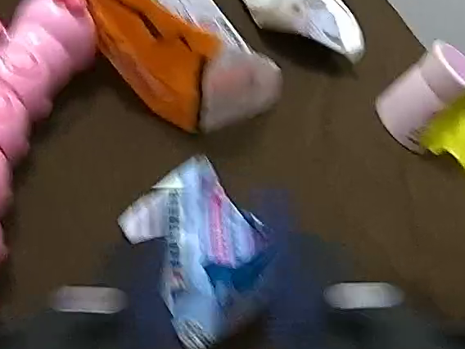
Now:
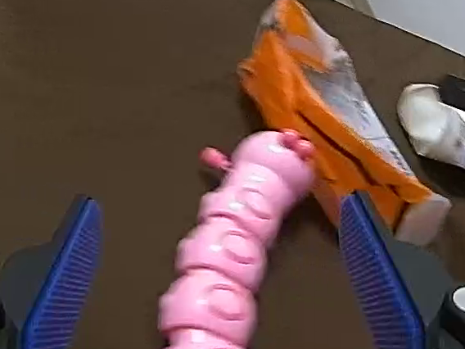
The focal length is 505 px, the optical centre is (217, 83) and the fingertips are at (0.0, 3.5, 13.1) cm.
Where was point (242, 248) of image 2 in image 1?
out of view
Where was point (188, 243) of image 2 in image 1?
out of view
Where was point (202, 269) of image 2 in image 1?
out of view
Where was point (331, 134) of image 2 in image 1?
out of view
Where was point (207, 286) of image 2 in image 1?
out of view
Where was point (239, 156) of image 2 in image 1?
[12, 17]
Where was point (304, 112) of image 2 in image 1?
out of view
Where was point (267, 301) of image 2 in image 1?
[46, 167]
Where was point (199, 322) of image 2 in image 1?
out of view
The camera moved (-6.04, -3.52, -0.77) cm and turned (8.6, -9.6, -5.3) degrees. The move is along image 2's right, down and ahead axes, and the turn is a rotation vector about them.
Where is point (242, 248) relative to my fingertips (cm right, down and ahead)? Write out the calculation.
In image 1: out of view, so can't triangulate
Estimated depth ≈ 18.1 cm
Right of the camera ≈ 1.0 cm
Down from the camera ≈ 6.2 cm
Offset = (right, down, depth) - fingertips = (1.0, 6.2, 18.1) - (0.0, 3.5, 13.1) = (1.0, 2.7, 5.0) cm
If I closed now, would that point be between the fingertips? no
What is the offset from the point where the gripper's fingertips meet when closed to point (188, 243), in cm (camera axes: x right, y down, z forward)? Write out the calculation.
In image 1: out of view, so can't triangulate
Estimated depth ≈ 18.4 cm
Right of the camera ≈ -1.1 cm
Down from the camera ≈ 6.1 cm
Offset = (right, down, depth) - fingertips = (-1.1, 6.1, 18.4) - (0.0, 3.5, 13.1) = (-1.1, 2.6, 5.3) cm
If I closed now, would that point be between the fingertips? no
